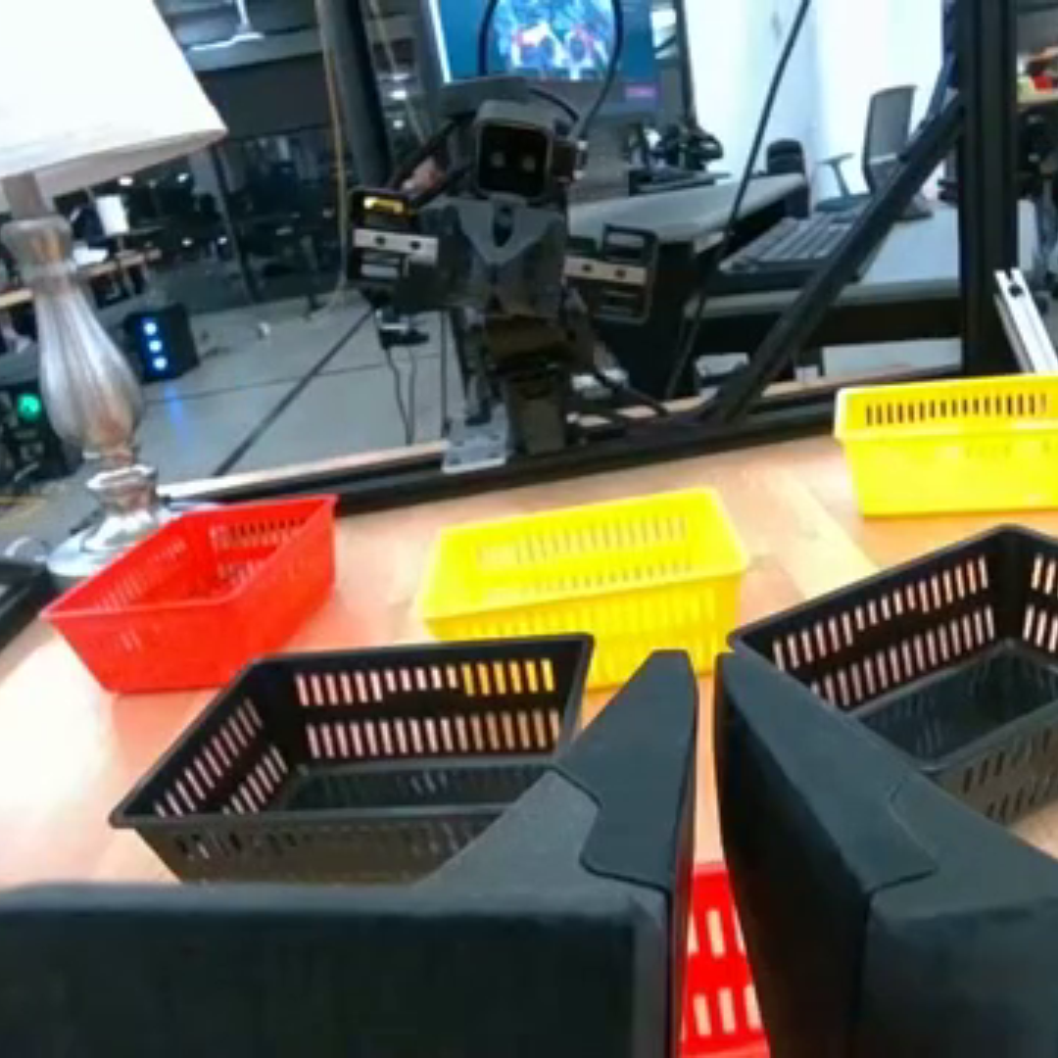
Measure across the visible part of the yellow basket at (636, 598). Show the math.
Real span ≈ 13.9 cm
Edges: (429, 621), (742, 573)
Apparent span = √((742 − 429)² + (621 − 573)²) = 317 px
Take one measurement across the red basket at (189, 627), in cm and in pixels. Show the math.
Real span ≈ 16.1 cm
Edges: (94, 674), (334, 509)
Apparent span = √((334 − 94)² + (674 − 509)²) = 291 px
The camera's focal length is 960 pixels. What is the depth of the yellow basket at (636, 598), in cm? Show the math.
Distance from the camera = focal length × real span ÷ apparent span = 960 × 13.9 ÷ 317 = 42.1 cm
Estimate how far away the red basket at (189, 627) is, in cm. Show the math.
Distance from the camera = focal length × real span ÷ apparent span = 960 × 16.1 ÷ 291 = 53.1 cm
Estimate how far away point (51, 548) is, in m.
0.668
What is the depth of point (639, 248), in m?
0.571
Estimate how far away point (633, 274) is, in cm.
57.3
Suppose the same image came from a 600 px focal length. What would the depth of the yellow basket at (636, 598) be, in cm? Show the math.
Distance from the camera = focal length × real span ÷ apparent span = 600 × 13.9 ÷ 317 = 26.3 cm
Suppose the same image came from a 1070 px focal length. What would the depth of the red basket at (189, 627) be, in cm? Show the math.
Distance from the camera = focal length × real span ÷ apparent span = 1070 × 16.1 ÷ 291 = 59.2 cm
